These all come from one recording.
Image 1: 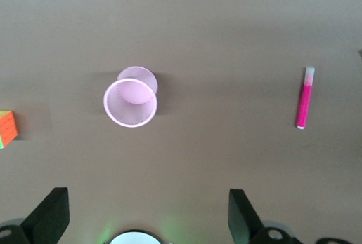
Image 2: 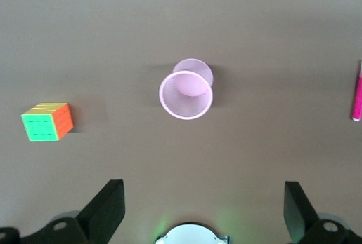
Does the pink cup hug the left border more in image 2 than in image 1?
no
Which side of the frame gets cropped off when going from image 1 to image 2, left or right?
right
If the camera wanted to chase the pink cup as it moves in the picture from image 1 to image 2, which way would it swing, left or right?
right
